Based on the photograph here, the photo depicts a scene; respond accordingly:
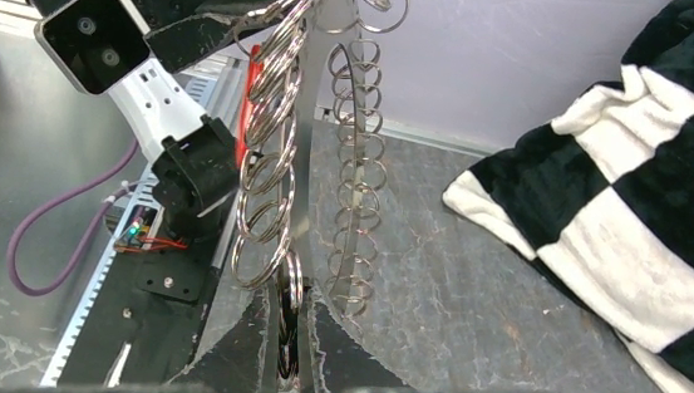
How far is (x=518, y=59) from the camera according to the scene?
0.766 m

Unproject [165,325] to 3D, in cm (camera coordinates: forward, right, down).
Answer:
(53.5, -18.7, 13.2)

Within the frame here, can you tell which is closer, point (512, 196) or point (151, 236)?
point (151, 236)

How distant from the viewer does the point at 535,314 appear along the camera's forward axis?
2.110ft

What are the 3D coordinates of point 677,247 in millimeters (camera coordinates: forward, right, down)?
(564, 325, 52)

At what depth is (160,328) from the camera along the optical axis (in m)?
0.532

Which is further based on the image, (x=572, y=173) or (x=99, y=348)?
(x=572, y=173)

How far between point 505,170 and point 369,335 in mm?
301

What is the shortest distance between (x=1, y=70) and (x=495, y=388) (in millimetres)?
741

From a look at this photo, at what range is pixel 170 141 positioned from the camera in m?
0.492

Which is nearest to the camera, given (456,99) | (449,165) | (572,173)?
(572,173)

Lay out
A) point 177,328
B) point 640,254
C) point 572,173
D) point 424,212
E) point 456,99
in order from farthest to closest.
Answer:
point 456,99 > point 424,212 > point 572,173 > point 640,254 > point 177,328

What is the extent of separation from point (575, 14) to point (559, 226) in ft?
0.878

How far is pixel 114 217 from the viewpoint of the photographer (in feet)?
1.970

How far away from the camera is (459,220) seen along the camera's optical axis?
2.331 ft

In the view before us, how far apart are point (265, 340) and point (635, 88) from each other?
0.628 meters

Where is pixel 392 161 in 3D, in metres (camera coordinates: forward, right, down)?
(0.754, 0.060, -0.047)

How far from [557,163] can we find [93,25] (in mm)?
566

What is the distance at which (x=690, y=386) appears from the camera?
2.001ft

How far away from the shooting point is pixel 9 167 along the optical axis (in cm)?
61.4

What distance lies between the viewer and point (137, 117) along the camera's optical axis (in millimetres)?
494

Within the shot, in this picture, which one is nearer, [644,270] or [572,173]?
[644,270]

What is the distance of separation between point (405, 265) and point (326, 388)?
58.1 centimetres
